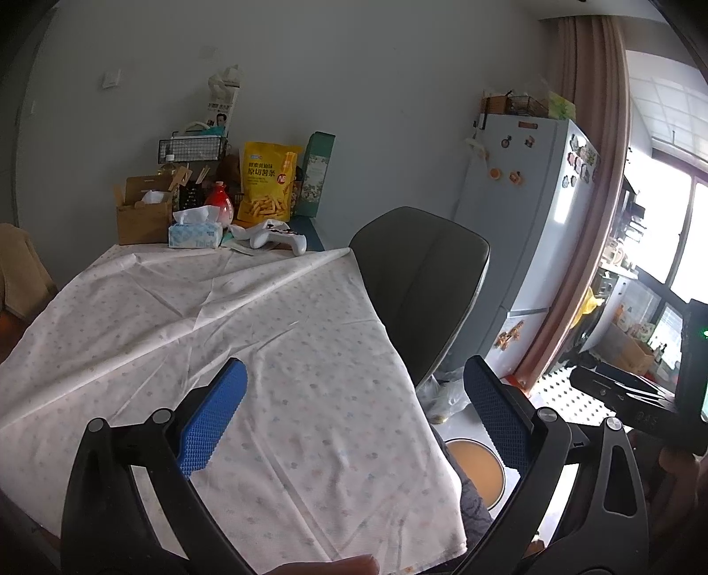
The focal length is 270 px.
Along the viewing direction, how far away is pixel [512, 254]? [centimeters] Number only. 99.2
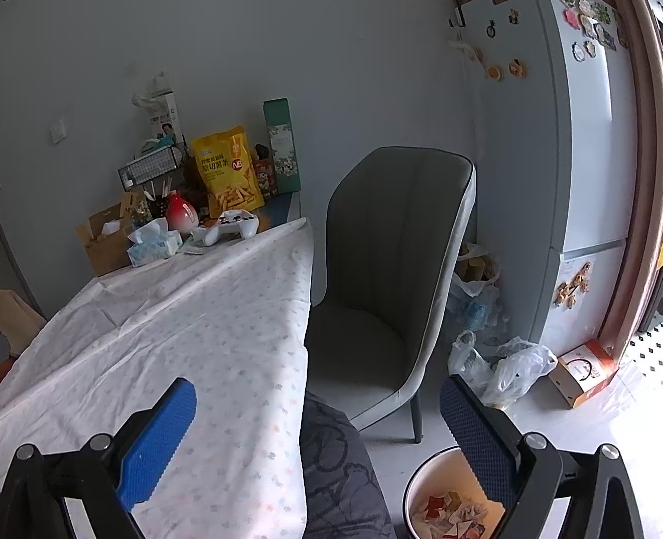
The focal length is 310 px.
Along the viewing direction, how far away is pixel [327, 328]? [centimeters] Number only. 84.1
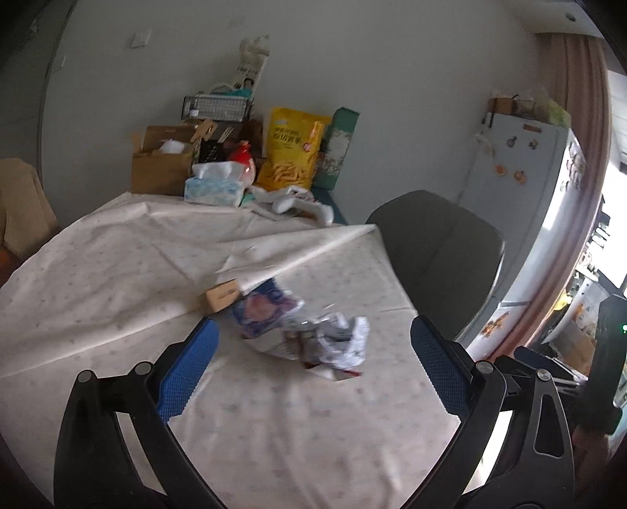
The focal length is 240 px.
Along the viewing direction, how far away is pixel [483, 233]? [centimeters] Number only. 56.7
